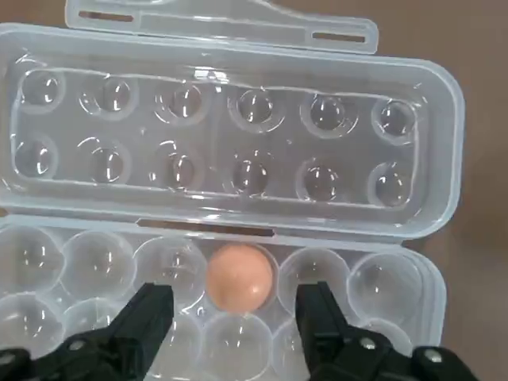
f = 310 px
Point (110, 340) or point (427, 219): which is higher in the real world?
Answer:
Point (110, 340) is higher.
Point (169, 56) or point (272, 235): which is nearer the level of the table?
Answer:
It's point (169, 56).
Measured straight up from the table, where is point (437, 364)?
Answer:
It's 13.4 cm up.
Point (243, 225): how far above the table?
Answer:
Its height is 2.2 cm.
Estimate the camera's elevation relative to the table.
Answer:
It's 20.3 cm up.
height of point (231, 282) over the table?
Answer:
It's 3.3 cm up.
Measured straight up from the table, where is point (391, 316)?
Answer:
It's 1.7 cm up.
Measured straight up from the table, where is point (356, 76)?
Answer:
Its height is 0.0 cm.
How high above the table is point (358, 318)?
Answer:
Its height is 1.5 cm.
